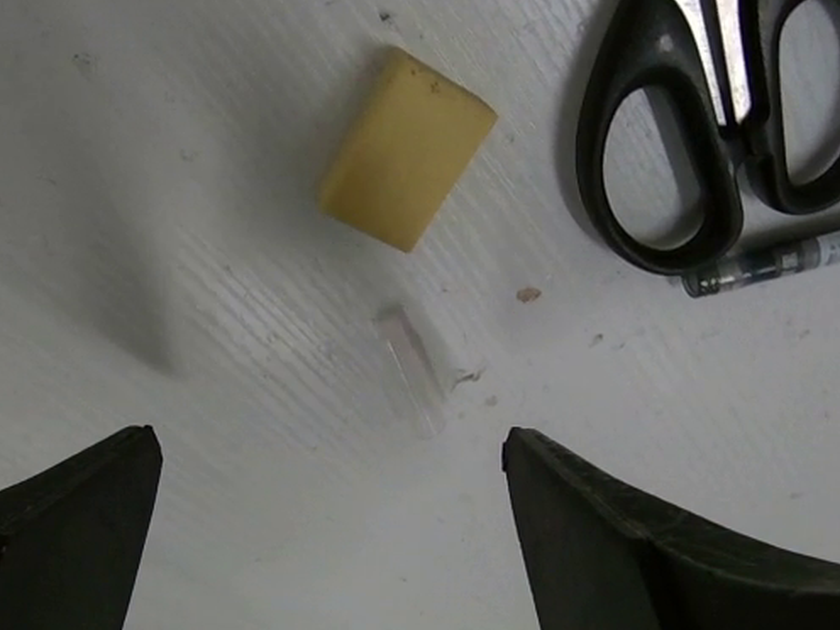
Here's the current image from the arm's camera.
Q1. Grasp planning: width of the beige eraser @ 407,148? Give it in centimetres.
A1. Around 2.2 cm, I'd say.

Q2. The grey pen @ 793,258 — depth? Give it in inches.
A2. Somewhere near 5.9 in.

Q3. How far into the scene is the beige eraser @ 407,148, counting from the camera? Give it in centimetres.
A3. Its depth is about 12.3 cm.

